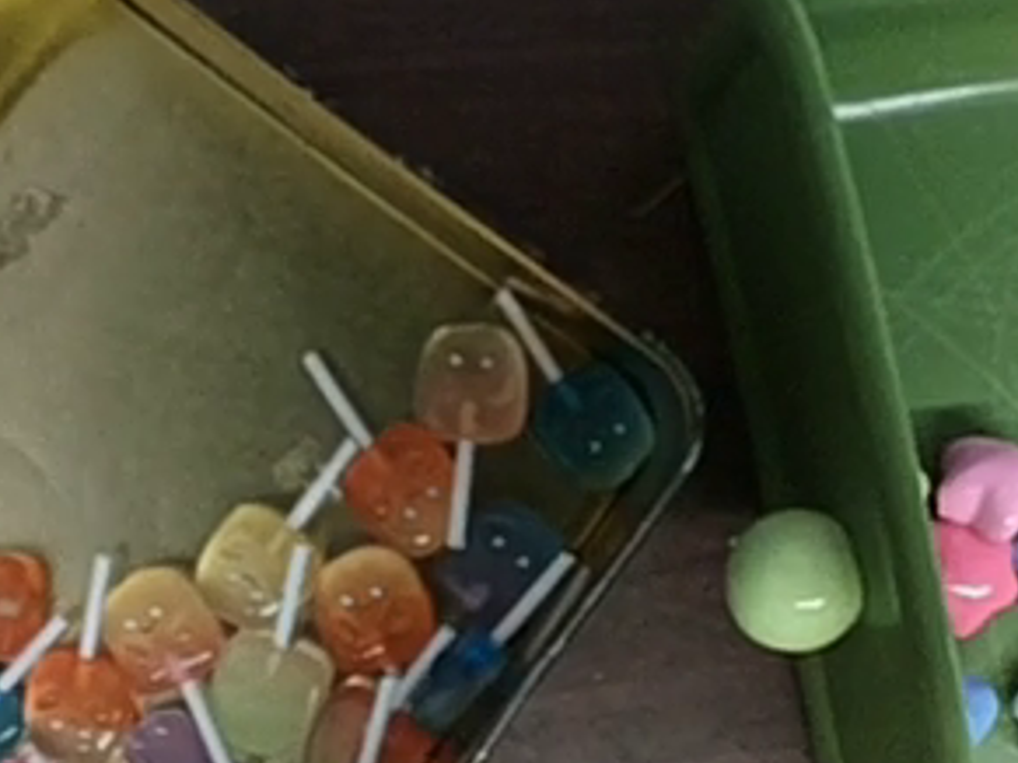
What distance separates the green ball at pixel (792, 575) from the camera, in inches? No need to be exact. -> About 7 inches
